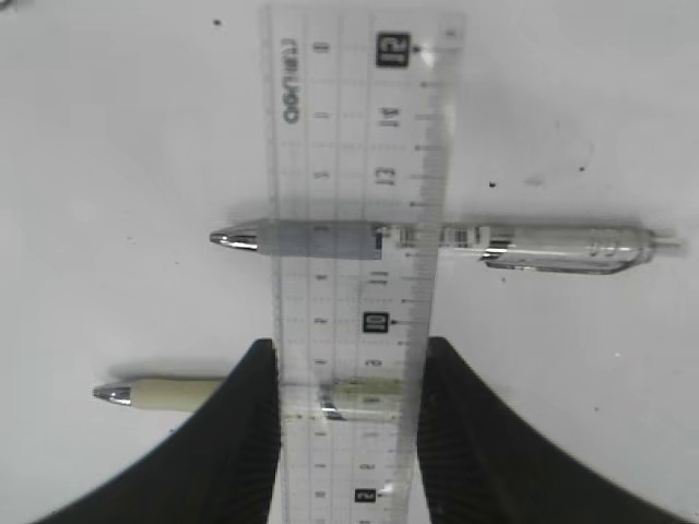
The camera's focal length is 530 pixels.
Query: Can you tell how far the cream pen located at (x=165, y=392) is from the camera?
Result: Around 8.0 in.
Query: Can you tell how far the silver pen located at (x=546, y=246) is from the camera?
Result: Around 6.6 in.
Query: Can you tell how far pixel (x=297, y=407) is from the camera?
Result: Around 4.8 in.
